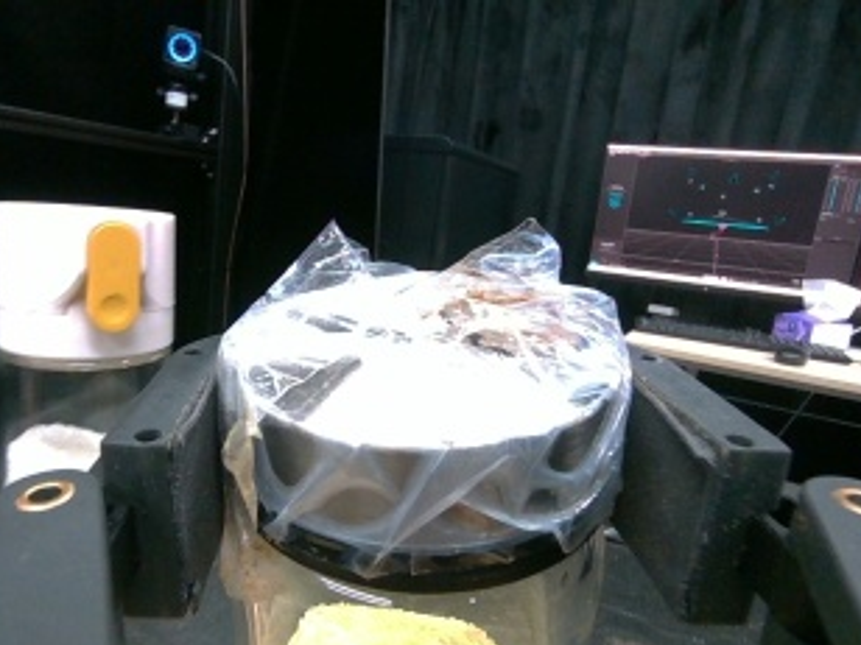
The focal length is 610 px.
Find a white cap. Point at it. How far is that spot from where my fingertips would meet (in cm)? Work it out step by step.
Where the fingertips would meet: at (407, 370), depth ≈ 11.2 cm
White cap: at (82, 258), depth ≈ 18.3 cm
Ahead = object depth − fingertip depth = 18.3 − 11.2 = 7.1 cm
Right of the fingertips ≈ -9.3 cm
Down from the fingertips ≈ -3.0 cm
Total distance = √(ahead² + right² + down²) = √(7.1² + (-9.3)² + (-3.0)²) = 12.1 cm
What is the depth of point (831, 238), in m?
1.430
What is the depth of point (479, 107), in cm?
208.5
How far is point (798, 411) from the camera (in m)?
1.528
